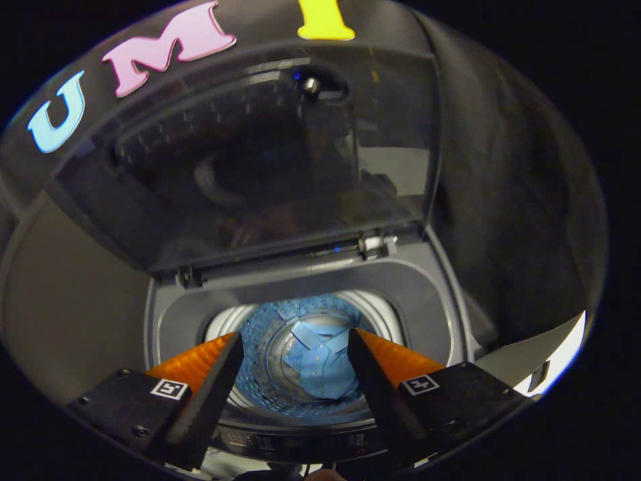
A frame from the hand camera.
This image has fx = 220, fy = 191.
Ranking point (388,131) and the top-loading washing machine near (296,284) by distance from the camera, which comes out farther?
The top-loading washing machine near (296,284).
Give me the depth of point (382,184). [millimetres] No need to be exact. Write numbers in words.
One hundred ninety-four millimetres.
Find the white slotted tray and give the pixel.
Not found.
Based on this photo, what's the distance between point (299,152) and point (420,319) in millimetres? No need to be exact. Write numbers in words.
Two hundred forty-one millimetres.
